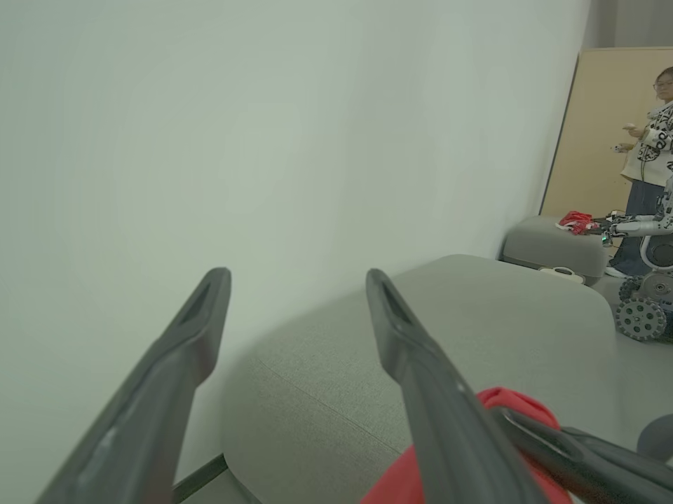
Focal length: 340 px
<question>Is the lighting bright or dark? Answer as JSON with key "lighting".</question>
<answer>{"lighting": "bright"}</answer>
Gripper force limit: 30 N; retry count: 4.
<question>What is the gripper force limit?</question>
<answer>30 N</answer>
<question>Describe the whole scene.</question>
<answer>Two dark gripper fingers reach toward a grey padded seat against a plain pale wall, with red fabric near the bottom. In the background on the right, a person stands near another robot arm and a second grey seat with a red item on it.</answer>
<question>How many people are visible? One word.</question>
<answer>One</answer>
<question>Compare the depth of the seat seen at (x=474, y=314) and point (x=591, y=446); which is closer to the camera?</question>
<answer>Point (x=591, y=446)</answer>
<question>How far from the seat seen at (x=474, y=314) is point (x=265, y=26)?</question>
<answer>About 67.1 centimetres</answer>
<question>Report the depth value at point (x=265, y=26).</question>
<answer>About 51.0 centimetres</answer>
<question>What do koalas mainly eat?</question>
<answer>Eucalyptus leaves</answer>
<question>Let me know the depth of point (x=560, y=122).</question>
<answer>About 276.0 centimetres</answer>
